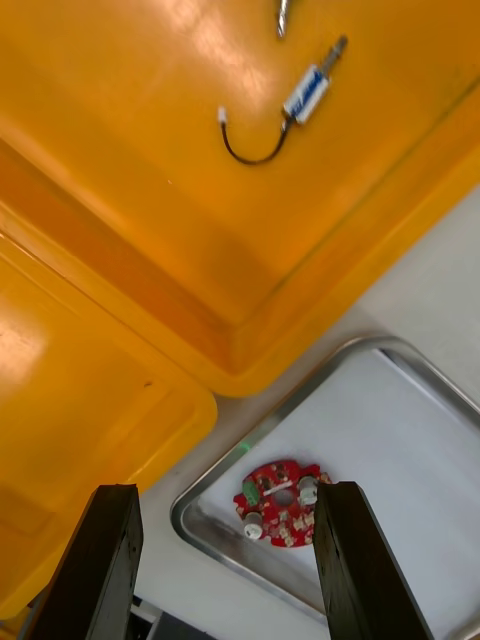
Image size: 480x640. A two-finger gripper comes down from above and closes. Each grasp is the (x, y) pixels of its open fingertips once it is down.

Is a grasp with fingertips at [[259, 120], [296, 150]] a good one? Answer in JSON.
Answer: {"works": false, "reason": "slips"}

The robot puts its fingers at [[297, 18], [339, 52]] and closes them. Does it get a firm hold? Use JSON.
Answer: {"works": false, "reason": "slips"}

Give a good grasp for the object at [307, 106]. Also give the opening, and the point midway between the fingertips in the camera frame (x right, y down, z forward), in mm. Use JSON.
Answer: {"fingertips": [[285, 71], [332, 108]], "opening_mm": 37, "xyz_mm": [49, -137, 242]}

